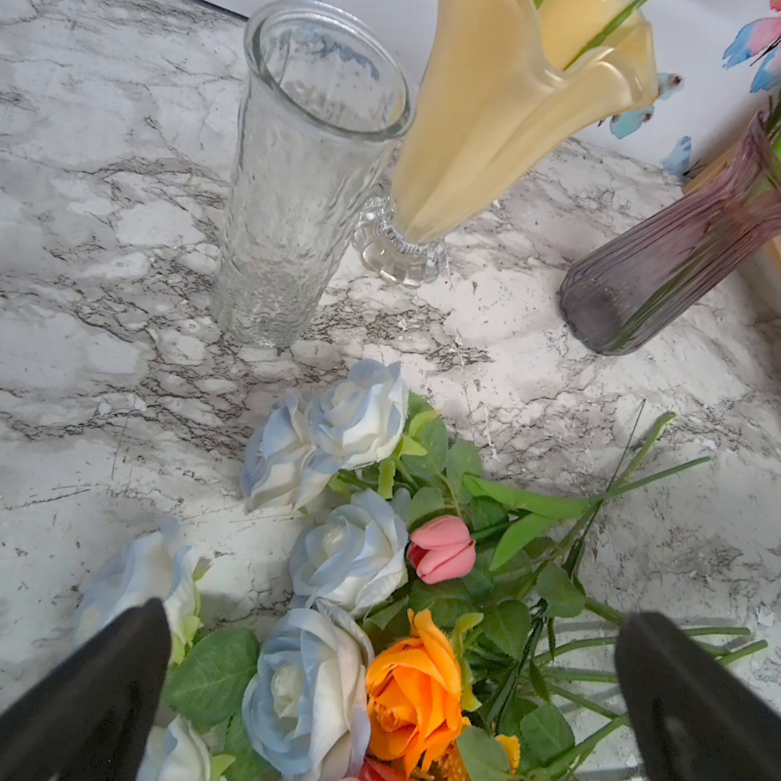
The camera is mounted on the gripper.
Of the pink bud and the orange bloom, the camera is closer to the orange bloom.
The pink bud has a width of 37mm.
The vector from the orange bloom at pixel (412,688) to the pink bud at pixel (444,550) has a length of 68mm.
